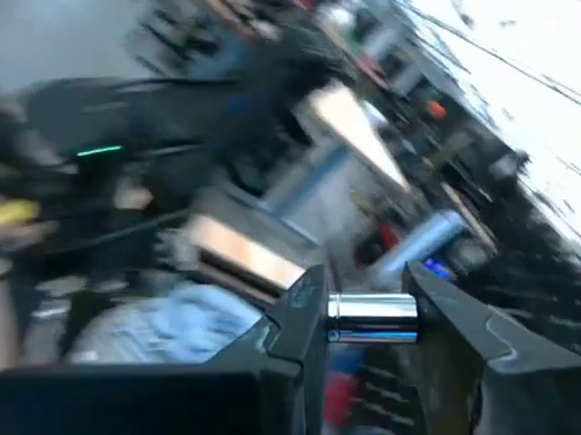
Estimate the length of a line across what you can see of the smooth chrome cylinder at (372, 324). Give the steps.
Physical size ≈ 1.1 cm
Edge pixels: (372, 294), (372, 342)
Apparent size = 342 - 294 = 48 px
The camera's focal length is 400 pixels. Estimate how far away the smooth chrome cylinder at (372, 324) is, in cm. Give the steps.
Depth = focal length · physical size / apparent size = 400 · 1.1 / 48 = 9.2 cm
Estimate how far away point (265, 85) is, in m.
0.429
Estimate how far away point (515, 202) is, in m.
3.305
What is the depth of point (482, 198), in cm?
343.4
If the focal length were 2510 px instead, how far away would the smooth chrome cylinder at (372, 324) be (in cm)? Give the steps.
Depth = focal length · physical size / apparent size = 2510 · 1.1 / 48 = 57.5 cm
